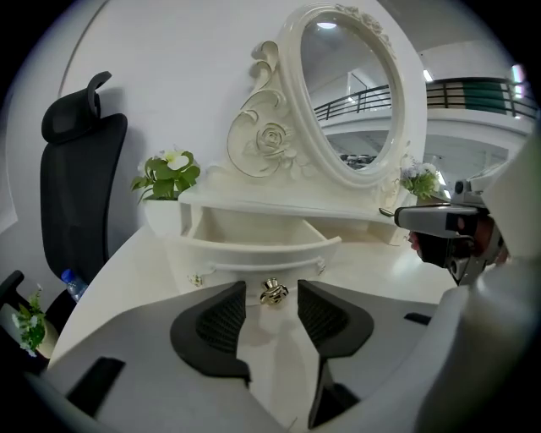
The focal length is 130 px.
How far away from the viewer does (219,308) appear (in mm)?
59

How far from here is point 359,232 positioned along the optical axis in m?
0.39

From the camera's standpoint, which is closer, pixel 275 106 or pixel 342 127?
pixel 275 106

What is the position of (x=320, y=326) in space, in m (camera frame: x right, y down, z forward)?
(0.031, 0.068, 0.062)

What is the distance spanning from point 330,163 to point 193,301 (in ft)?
1.12

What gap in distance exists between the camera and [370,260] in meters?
0.26

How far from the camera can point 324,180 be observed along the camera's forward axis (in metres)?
0.31

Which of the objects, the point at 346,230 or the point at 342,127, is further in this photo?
the point at 342,127

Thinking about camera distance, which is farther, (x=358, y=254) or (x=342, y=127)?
(x=342, y=127)

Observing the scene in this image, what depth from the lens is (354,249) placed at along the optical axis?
0.29m

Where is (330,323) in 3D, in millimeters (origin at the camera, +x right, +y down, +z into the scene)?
(33, 60, 55)

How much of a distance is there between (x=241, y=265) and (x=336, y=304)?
69 mm

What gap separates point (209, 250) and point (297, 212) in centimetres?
12.0

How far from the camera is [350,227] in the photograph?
39.1 centimetres

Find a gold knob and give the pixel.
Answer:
(270,292)

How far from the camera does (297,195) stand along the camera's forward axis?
1.007ft

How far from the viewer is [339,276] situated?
21.0cm

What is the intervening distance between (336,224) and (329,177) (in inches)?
5.72
